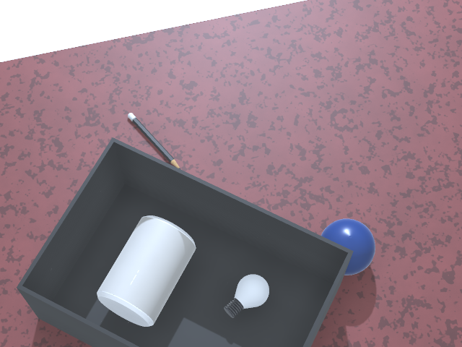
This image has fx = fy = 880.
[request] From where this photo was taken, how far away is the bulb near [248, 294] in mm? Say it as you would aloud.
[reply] one thousand eight millimetres
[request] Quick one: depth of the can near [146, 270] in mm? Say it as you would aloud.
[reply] nine hundred seventy-nine millimetres
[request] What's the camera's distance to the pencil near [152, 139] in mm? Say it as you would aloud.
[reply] one thousand one hundred twenty-six millimetres
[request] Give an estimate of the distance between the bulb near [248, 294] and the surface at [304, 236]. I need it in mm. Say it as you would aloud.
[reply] one hundred two millimetres
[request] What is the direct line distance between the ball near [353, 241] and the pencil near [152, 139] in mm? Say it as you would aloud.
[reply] two hundred ninety-five millimetres
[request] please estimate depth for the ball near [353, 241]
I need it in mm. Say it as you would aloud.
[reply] one thousand six millimetres
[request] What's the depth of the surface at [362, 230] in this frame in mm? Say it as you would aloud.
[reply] one thousand seventeen millimetres
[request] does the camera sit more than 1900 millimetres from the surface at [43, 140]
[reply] no
